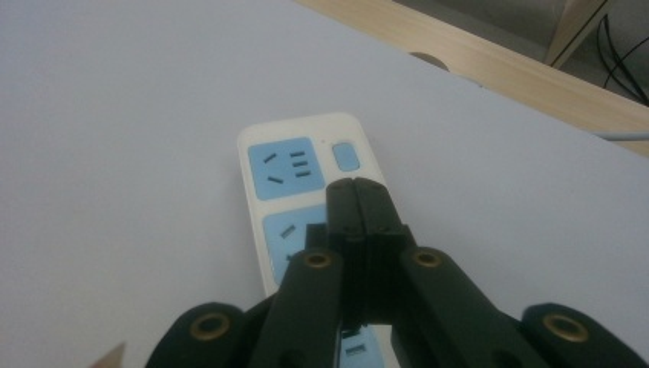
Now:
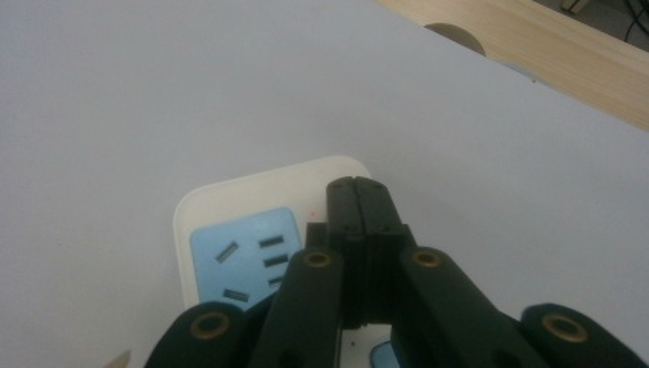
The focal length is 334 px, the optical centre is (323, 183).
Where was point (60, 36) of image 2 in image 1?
[154, 48]
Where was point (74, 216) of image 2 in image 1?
[162, 153]
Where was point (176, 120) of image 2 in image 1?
[230, 100]
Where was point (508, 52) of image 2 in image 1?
[470, 74]
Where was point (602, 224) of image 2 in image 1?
[529, 178]
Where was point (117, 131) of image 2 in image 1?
[190, 105]
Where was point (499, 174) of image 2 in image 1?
[455, 143]
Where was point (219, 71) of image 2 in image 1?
[260, 72]
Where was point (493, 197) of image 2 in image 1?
[450, 156]
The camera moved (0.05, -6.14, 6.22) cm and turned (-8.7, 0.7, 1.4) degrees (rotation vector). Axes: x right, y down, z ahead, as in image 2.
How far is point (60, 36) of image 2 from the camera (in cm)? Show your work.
Same point in image 1: (154, 48)
Lens distortion: small
Without the rotation = (154, 48) rotated by (8.7, -0.7, -1.4) degrees = (131, -12)
Disparity in x = 131 - 60 = 71 px
Pixels from centre = 131 - 323 = -192 px
Depth = (focal length · move right - pixels from centre · move ahead) / disparity = (334 · 0.05 - (-192) · 6.22) / 71 = (16.7 - (-1194.24)) / 71 = 1210.94 / 71 = 17.1 cm
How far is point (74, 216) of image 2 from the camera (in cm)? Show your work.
Same point in image 1: (162, 153)
Lens distortion: small
Without the rotation = (162, 153) rotated by (8.7, -0.7, -1.4) degrees = (152, 105)
Disparity in y = 105 - 216 = -111 px
Pixels from centre = 105 - 183 = -78 px
Depth = (focal length · move down - pixels from centre · move ahead) / disparity = (334 · (-6.14) - (-78) · 6.22) / (-111) = (-2050.76 - (-485.16)) / (-111) = -1565.6 / (-111) = 14.1 cm
